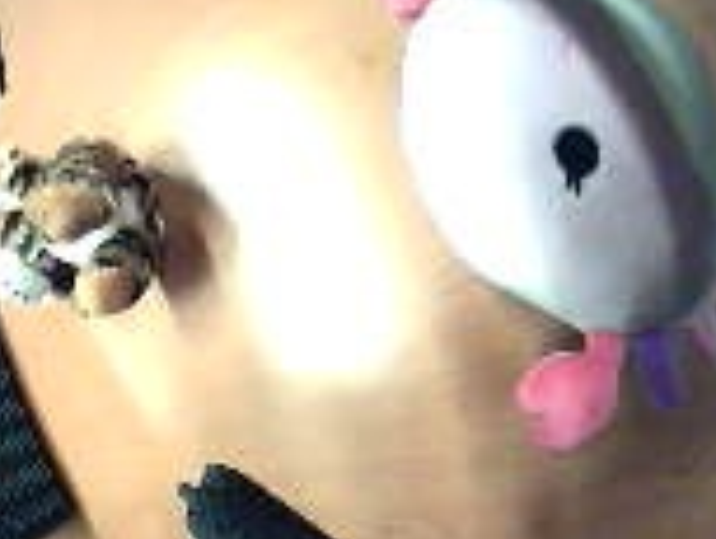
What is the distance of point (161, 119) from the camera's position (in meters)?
0.197

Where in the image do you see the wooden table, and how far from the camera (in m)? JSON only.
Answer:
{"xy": [278, 67], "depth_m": 0.182}

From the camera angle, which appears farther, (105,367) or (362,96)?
(105,367)

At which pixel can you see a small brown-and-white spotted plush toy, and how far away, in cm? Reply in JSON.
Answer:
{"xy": [63, 232], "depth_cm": 11.0}

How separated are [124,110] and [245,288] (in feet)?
0.517

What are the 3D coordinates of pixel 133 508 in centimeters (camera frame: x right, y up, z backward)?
(-17.0, -19.5, -20.1)

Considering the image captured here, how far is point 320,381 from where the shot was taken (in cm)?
17.5

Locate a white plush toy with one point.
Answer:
(582, 180)

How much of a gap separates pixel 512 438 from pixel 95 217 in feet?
0.688

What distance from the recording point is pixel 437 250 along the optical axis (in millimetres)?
167

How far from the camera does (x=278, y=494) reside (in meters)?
0.178

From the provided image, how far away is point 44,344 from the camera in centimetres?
22.4

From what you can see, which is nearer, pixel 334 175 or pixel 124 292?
pixel 124 292

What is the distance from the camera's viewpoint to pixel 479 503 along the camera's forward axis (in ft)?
0.517

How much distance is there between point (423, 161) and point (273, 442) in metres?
0.158

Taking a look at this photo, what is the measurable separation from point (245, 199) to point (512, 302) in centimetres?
13.7

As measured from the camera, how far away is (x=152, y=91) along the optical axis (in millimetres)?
199

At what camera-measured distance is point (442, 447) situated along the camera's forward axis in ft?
0.534

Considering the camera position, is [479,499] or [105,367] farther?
[105,367]

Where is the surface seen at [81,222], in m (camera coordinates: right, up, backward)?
(-0.107, 0.026, -0.115)
